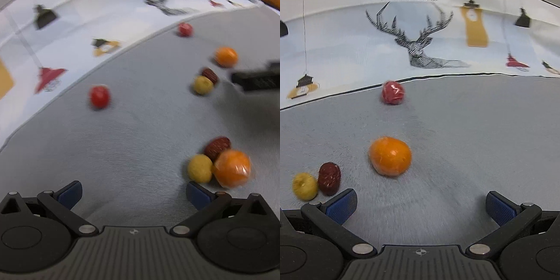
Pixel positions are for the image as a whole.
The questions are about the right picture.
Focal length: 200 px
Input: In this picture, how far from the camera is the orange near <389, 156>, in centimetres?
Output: About 16.7 centimetres.
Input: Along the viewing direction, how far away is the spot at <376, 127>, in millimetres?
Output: About 228 millimetres.
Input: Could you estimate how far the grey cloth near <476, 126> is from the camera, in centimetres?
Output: About 23.3 centimetres.
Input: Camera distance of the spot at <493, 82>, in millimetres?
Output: About 335 millimetres.
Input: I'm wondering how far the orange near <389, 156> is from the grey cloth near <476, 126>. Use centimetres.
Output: About 11.9 centimetres.
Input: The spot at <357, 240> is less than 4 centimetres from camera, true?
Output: No.
